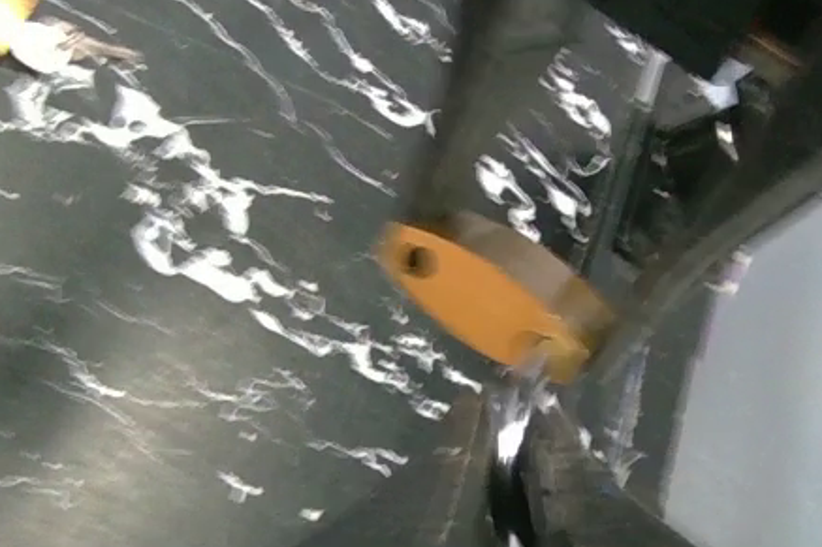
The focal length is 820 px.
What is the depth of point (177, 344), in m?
0.311
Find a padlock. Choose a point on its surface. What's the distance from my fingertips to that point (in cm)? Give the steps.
Where the fingertips would meet: at (508, 409), depth ≈ 14.9 cm
Padlock: at (490, 290), depth ≈ 17.2 cm
Ahead = object depth − fingertip depth = 17.2 − 14.9 = 2.3 cm
Right of the fingertips ≈ -0.4 cm
Down from the fingertips ≈ -2.2 cm
Total distance = √(ahead² + right² + down²) = √(2.3² + (-0.4)² + (-2.2)²) = 3.2 cm
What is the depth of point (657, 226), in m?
0.562
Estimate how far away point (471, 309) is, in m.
0.175
